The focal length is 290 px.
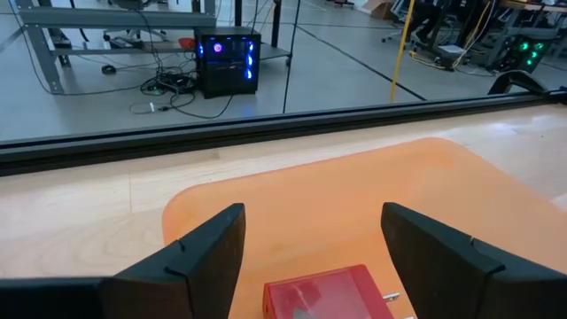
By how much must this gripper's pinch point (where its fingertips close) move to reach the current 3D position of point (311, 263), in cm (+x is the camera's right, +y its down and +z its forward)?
(0.6, 4.5, 7.3)

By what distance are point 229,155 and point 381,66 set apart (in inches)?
144.53

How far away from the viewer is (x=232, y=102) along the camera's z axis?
2.32 m

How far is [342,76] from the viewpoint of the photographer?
309.5 centimetres

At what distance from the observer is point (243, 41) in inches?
89.25

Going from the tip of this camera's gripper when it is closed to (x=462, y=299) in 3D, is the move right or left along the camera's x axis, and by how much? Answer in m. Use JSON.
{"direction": "right", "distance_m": 0.030}

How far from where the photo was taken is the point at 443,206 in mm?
244

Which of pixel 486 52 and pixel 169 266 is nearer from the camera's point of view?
pixel 169 266

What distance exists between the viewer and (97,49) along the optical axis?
2.48m

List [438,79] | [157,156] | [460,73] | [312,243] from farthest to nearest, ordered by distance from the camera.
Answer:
[460,73] → [438,79] → [157,156] → [312,243]

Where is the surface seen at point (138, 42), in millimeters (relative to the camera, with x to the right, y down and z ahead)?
(-1364, -1109, 2637)

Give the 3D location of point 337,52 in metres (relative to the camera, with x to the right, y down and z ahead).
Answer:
(0.703, -1.485, 3.865)

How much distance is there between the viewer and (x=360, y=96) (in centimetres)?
270.6

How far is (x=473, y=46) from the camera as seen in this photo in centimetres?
418.4

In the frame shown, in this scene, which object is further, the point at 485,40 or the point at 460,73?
the point at 485,40

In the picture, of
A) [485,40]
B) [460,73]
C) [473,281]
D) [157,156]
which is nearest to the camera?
[473,281]

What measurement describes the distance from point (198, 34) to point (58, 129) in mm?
1140

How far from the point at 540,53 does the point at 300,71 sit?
345.9cm

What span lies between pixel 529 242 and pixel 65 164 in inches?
14.65

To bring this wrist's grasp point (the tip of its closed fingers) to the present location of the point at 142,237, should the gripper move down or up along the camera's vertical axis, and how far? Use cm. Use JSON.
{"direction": "down", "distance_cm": 2.9}

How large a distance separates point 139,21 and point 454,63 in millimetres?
3744

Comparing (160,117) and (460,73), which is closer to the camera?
(160,117)

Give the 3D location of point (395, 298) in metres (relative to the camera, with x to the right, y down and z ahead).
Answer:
(0.066, 0.081, 0.171)

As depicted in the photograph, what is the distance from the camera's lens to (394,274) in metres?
0.18

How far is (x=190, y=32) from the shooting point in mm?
2689

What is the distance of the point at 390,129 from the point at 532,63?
506.1 cm

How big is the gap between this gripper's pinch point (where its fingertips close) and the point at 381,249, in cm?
11.2
